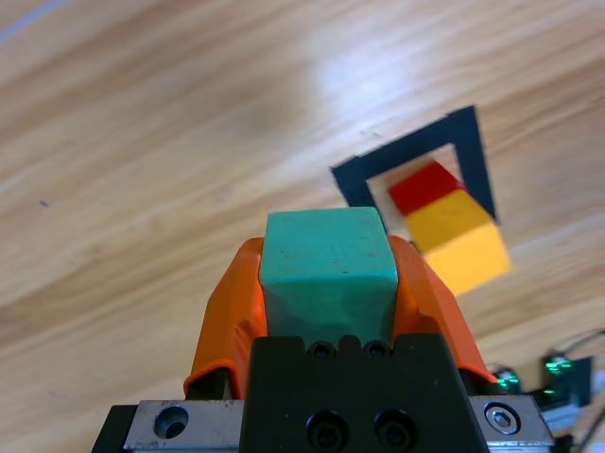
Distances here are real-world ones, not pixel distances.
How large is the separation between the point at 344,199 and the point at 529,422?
0.692 ft

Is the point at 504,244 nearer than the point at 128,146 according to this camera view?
No

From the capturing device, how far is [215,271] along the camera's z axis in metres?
0.29

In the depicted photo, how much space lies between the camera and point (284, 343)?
0.260ft

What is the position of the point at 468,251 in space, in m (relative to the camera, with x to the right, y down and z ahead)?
(0.090, 0.012, 0.200)

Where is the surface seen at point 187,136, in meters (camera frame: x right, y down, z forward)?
(-0.073, -0.060, 0.238)

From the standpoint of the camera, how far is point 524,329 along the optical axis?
349 mm

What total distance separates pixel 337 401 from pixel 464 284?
0.17m

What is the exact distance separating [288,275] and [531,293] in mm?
305

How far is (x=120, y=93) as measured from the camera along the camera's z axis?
0.729ft

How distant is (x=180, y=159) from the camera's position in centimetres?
24.5

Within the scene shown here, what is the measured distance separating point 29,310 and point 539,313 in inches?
17.41

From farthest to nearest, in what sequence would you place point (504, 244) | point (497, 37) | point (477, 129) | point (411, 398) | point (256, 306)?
point (504, 244) → point (477, 129) → point (497, 37) → point (256, 306) → point (411, 398)

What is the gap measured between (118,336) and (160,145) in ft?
0.59

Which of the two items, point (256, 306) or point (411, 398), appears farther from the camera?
point (256, 306)

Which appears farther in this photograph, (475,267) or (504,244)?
(504,244)

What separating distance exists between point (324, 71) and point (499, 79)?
11.2 cm

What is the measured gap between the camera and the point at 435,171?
25.0cm

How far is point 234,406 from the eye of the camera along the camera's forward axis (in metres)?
0.08

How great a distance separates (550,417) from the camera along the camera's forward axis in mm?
395

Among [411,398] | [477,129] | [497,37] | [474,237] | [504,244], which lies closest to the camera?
[411,398]

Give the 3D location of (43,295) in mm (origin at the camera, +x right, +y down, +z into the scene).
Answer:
(-204, 53, 292)

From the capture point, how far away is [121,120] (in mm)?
230
